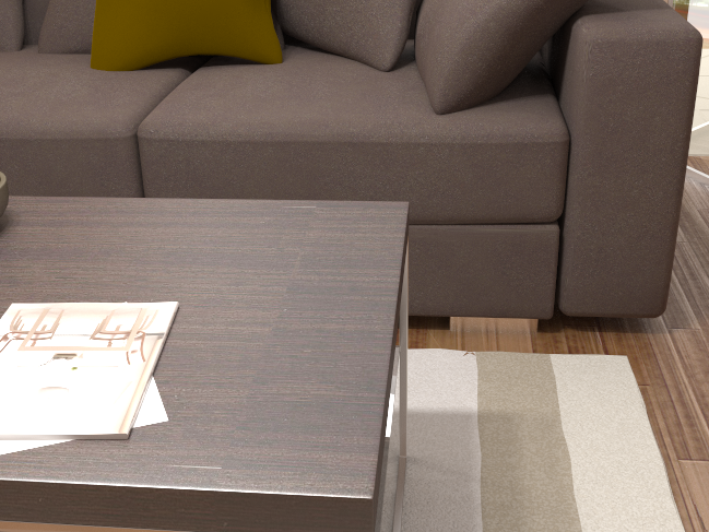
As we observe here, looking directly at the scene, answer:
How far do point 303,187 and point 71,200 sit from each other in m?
0.67

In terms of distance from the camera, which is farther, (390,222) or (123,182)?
(123,182)

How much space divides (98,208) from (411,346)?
95cm

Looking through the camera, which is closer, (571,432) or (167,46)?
(571,432)

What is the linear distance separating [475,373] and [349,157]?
1.92 feet

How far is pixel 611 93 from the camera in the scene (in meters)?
2.17

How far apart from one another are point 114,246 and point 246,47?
1.30 meters

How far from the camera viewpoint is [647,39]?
2123 mm

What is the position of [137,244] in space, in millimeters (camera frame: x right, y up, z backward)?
(-358, 36, -1588)

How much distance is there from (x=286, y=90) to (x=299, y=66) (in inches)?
9.9

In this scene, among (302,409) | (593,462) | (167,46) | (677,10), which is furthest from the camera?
(677,10)

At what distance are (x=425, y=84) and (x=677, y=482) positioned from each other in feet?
3.68

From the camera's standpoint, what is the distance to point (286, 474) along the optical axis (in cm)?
101

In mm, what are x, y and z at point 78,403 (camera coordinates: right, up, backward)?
(-326, -162, -1131)

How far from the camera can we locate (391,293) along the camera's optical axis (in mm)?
1402

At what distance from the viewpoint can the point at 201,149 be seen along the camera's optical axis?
2.30 metres

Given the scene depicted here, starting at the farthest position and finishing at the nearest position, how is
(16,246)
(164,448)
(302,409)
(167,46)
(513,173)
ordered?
(167,46), (513,173), (16,246), (302,409), (164,448)

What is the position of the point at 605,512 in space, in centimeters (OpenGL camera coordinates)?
(47, -46, -180)

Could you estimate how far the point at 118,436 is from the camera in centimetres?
107

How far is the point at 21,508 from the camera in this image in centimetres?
102

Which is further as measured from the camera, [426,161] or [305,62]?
[305,62]

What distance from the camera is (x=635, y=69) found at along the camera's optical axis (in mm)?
2147

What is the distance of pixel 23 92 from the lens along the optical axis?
2499 millimetres
